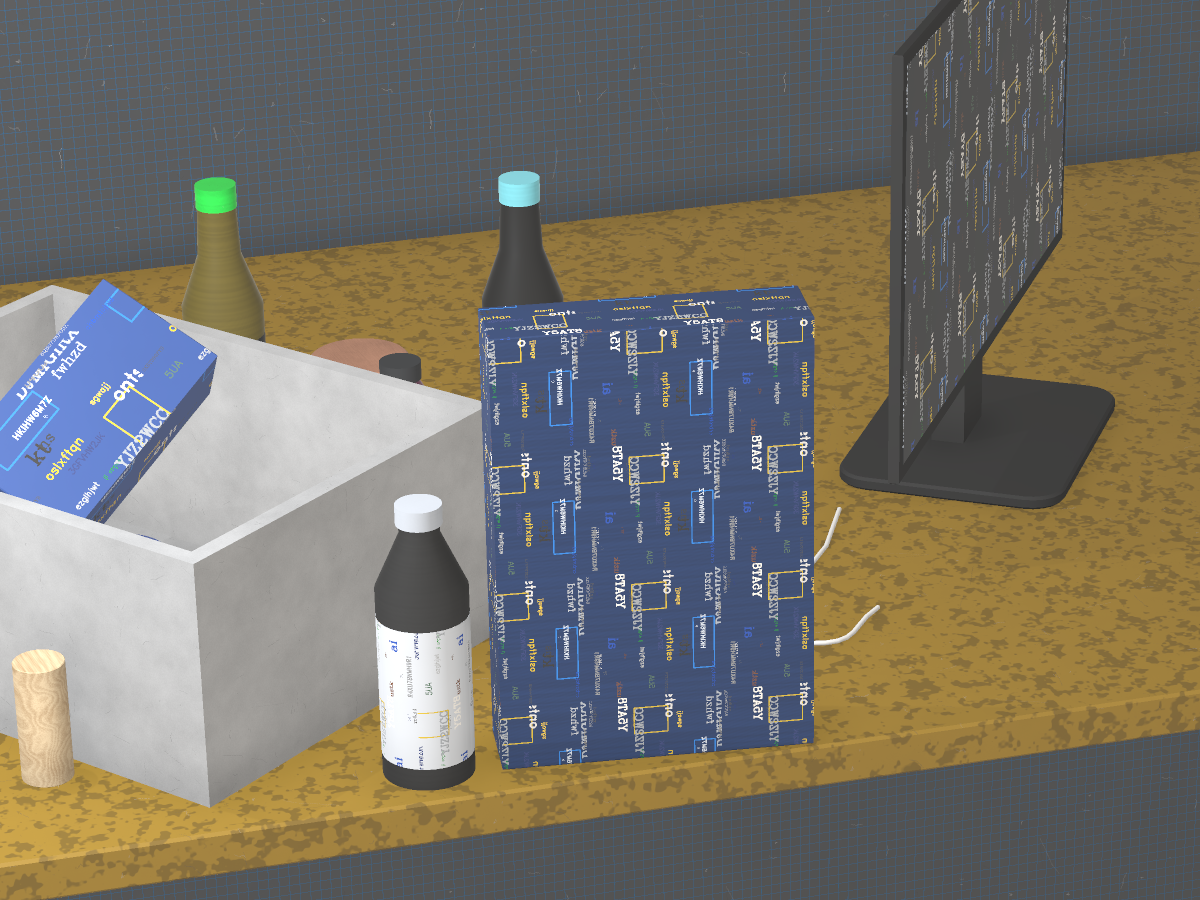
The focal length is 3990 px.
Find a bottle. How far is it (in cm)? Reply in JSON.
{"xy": [424, 654], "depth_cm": 249.0}
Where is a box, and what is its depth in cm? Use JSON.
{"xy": [100, 406], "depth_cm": 268.0}
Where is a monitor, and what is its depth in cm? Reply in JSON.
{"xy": [975, 262], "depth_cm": 291.1}
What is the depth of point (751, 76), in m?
3.460
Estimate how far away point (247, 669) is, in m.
2.514
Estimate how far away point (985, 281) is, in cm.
294.9
